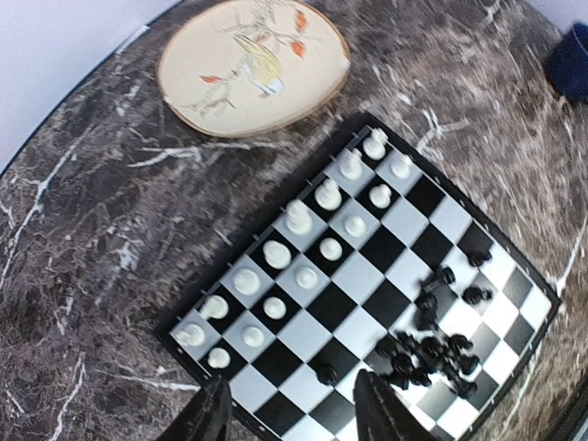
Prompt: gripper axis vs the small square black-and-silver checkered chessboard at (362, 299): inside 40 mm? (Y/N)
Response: N

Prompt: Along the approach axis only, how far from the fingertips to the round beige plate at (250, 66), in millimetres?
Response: approx. 283 mm

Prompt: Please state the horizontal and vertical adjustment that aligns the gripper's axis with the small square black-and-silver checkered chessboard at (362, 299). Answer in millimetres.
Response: right by 58 mm and down by 68 mm

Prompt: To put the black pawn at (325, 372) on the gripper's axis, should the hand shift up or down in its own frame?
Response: down

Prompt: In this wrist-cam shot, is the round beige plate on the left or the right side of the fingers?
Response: left

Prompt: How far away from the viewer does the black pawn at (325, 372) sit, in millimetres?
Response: approx. 229 mm

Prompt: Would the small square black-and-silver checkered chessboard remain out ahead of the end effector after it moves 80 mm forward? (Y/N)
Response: Y

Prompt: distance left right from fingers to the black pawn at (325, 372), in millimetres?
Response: right by 28 mm

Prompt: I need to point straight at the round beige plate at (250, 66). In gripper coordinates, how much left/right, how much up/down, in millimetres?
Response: left by 42 mm and up by 113 mm

